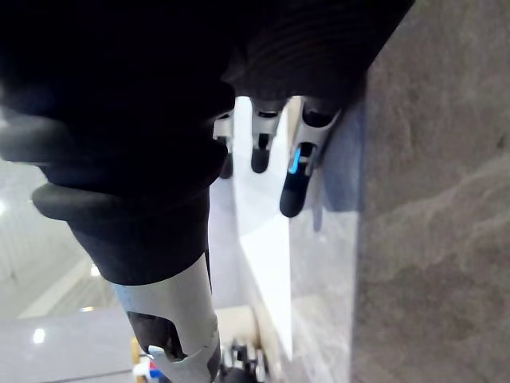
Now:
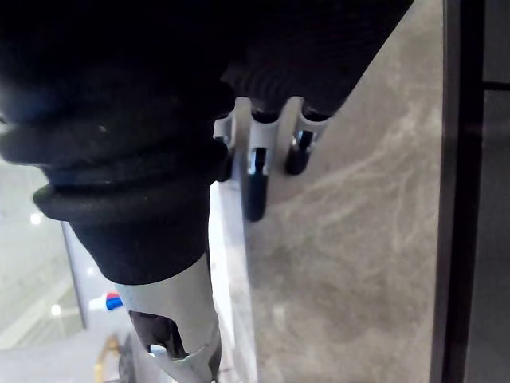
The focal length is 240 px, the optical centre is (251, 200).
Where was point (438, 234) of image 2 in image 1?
out of view
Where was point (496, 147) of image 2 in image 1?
out of view
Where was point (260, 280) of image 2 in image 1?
[369, 314]
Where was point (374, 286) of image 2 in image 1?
out of view
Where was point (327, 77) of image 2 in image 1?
on the gripper
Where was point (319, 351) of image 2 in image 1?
out of view
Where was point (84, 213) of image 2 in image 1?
on the gripper
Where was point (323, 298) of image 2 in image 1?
[453, 339]
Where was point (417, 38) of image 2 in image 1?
out of view
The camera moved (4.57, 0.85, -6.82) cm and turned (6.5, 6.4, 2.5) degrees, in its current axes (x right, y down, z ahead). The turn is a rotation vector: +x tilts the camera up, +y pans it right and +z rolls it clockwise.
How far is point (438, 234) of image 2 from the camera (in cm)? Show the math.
Match in image 1: out of view, so can't triangulate
Estimated depth ≈ 25.3 cm
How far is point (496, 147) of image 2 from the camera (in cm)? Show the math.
Match in image 1: out of view, so can't triangulate
Estimated depth ≈ 27.3 cm
